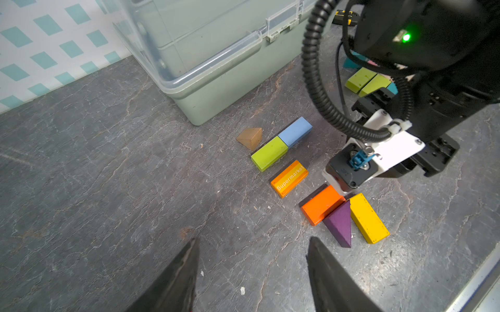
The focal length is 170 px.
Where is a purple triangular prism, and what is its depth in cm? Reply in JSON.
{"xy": [337, 221], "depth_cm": 23.5}
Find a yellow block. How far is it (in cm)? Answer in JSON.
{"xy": [367, 220], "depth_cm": 24.5}
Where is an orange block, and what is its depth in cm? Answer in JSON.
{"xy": [327, 200], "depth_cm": 25.9}
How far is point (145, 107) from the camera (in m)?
0.38
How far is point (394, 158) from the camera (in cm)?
16.2
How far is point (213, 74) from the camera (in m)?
0.26
